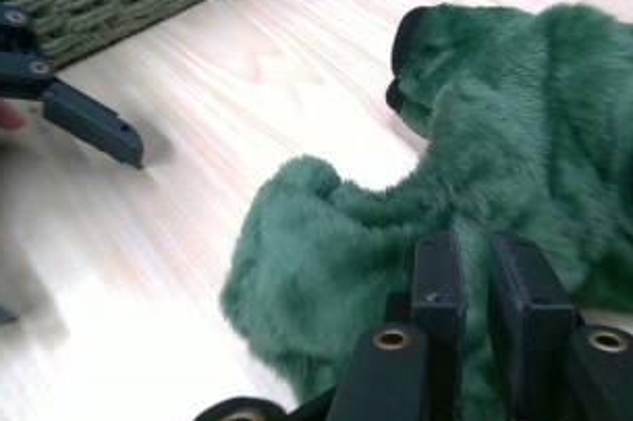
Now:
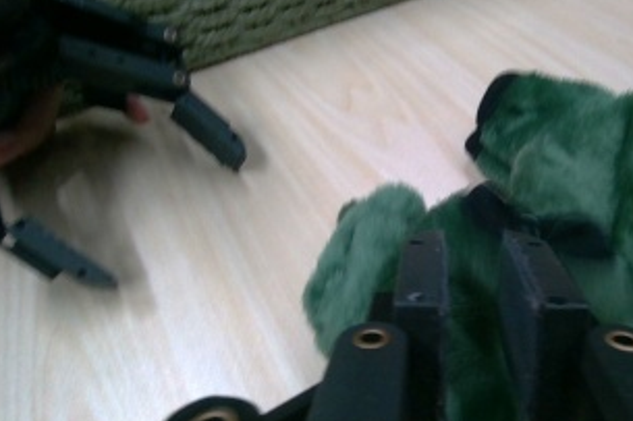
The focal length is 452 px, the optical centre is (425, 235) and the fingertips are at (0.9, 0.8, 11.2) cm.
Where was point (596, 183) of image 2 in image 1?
[525, 113]
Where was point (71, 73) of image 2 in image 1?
out of view
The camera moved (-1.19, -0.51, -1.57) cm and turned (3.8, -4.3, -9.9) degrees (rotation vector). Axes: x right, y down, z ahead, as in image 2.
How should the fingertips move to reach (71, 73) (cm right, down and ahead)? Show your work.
Same point in image 1: out of view, so can't triangulate
Estimated depth ≈ 19.4 cm
Right of the camera ≈ -15.4 cm
Down from the camera ≈ -7.1 cm
From the fingertips = (right, down, depth) − fingertips = (-15.4, -7.1, 19.4) − (0.9, 0.8, 11.2) = (-16.3, -7.9, 8.2) cm
Would the fingertips close on that exact spot? no
